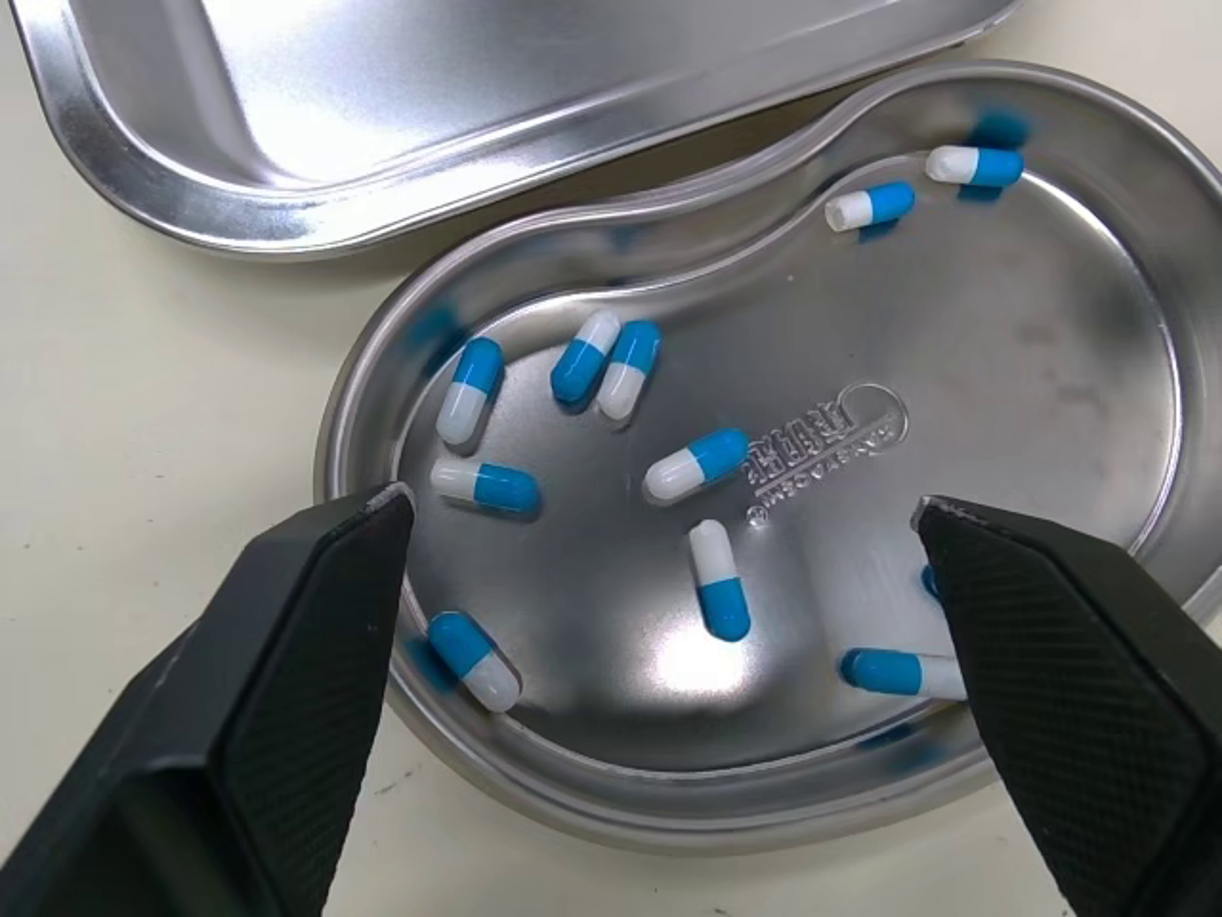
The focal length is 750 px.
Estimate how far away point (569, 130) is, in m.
0.14
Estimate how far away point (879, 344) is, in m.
0.15
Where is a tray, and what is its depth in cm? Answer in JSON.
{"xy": [1012, 352], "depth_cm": 15.3}
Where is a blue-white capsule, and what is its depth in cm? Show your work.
Pixel: (478, 377)
Endpoints: (451, 443), (491, 340)
Span in the image = √((491 - 451)² + (443 - 340)²) = 110 px
Physical span ≈ 2.1 cm
Distance = focal length · physical span / span in the image = 750 · 2.1 / 110 = 14.3 cm
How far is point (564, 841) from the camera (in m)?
0.13
